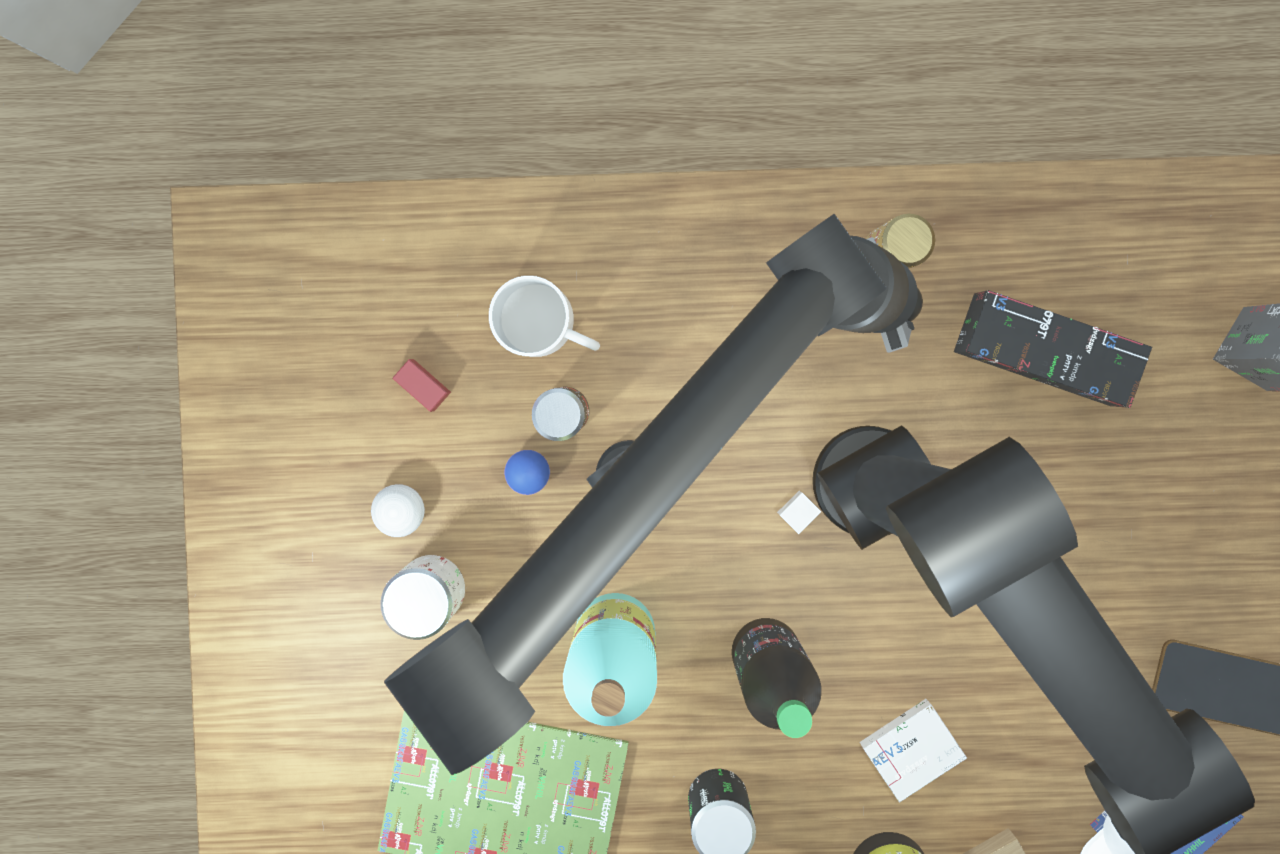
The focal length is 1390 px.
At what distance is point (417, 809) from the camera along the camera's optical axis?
5.031 feet

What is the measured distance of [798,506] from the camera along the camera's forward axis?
1.50 m

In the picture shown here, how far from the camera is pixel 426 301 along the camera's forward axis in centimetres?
152.0

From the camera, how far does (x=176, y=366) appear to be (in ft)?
7.49

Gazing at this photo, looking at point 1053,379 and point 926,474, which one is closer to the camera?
point 926,474

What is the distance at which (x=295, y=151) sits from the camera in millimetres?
2268

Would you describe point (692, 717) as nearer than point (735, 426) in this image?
No

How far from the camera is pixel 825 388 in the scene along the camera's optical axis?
4.995 ft

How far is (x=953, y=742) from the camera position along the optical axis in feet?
4.95

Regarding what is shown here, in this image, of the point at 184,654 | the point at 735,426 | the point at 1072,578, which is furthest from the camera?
the point at 184,654

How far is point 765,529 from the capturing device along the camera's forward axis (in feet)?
5.02

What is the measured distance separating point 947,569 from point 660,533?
2.023ft

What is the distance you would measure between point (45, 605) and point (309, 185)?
3.772 ft

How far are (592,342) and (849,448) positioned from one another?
0.981 feet

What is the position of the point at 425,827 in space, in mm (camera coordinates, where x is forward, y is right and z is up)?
(1534, -237, -442)

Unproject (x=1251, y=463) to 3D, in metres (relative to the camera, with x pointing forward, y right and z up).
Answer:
(1.524, 0.671, -0.040)

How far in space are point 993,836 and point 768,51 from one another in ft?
4.25
